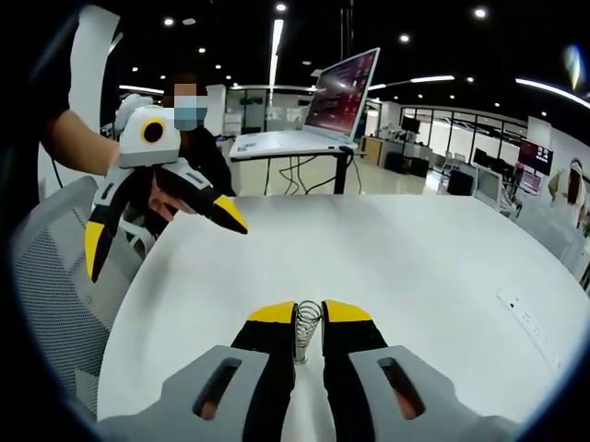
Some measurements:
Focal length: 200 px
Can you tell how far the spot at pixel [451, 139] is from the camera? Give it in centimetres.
422
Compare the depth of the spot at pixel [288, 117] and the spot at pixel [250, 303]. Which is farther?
spot at pixel [288, 117]
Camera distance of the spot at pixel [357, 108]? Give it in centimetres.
35
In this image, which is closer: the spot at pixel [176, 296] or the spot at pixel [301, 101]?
spot at pixel [176, 296]
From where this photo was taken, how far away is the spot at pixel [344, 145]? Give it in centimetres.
37
